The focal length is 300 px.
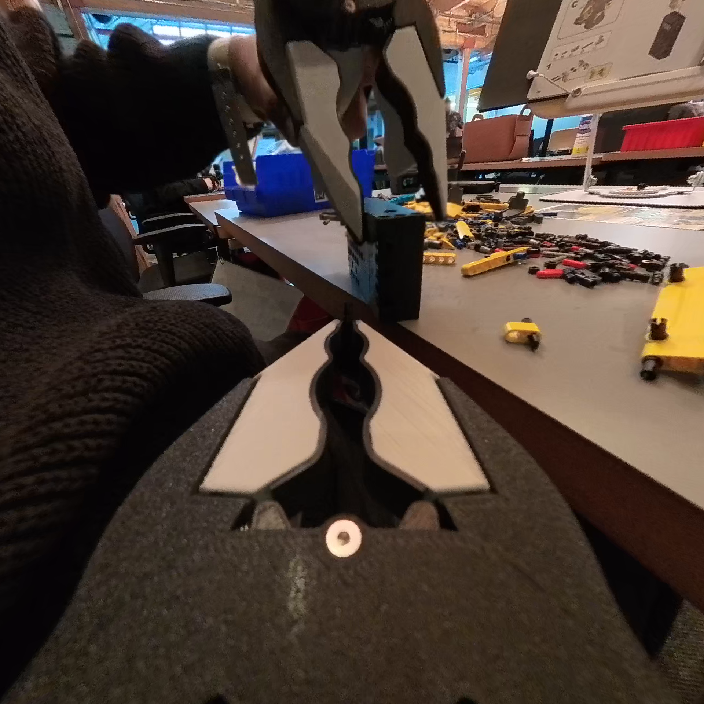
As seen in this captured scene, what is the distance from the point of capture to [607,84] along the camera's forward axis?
38.5cm

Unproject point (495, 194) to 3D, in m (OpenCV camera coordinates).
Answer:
(0.321, -0.352, 0.660)

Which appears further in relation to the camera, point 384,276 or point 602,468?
point 384,276

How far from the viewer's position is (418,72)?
165 mm

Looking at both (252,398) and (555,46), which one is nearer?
(252,398)

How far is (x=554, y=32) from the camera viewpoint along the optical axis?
432 mm

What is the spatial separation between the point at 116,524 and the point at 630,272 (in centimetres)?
28.6

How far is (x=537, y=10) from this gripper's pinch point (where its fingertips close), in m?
0.65

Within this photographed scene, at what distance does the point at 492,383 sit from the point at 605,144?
2284 millimetres

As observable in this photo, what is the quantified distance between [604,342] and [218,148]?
33.6 cm

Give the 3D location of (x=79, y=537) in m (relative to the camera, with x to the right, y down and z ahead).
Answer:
(-0.078, 0.053, 0.085)

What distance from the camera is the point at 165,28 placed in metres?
4.54

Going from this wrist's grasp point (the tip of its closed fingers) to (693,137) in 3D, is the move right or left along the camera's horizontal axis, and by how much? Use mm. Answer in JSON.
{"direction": "right", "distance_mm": 1416}

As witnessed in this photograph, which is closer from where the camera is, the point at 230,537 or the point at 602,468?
the point at 230,537

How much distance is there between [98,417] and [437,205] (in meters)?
0.19

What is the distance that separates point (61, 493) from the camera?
81 mm

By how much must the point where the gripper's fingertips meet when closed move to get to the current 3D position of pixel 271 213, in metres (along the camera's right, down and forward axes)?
(-0.159, -0.258, 0.430)

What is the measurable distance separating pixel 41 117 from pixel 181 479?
0.23 m

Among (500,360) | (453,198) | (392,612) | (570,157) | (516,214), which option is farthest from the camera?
(570,157)

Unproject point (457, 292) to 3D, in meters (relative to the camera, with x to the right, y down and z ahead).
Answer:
(0.072, -0.041, 0.203)

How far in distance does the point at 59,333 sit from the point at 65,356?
0.03 meters

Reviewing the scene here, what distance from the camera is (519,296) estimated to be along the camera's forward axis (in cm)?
19.0

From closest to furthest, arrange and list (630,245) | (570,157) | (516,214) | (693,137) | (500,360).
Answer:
(500,360)
(630,245)
(516,214)
(693,137)
(570,157)

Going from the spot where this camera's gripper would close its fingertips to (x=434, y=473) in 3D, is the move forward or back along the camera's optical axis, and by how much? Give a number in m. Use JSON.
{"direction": "back", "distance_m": 0.085}

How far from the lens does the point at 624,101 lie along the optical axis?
38.5 centimetres

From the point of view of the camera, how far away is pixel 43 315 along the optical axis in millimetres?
132

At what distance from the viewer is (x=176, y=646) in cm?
4.1
